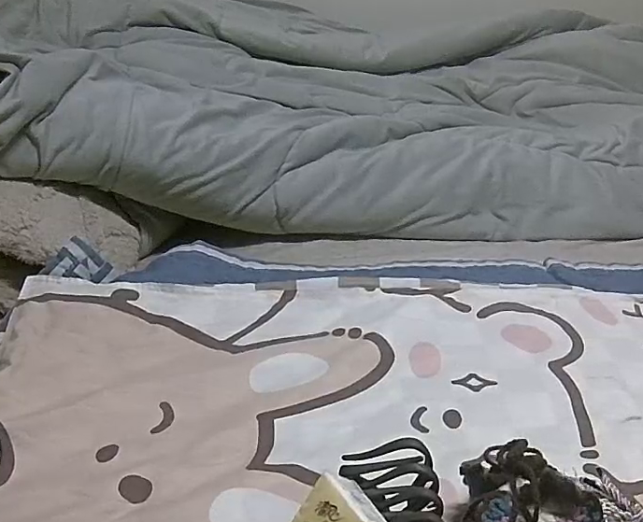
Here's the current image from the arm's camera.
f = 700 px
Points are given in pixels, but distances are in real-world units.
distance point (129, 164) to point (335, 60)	45.7 centimeters
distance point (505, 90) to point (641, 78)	26.7 centimeters
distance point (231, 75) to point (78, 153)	29.2 centimeters
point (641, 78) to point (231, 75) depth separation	14.6 centimeters
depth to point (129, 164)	77.6 centimeters
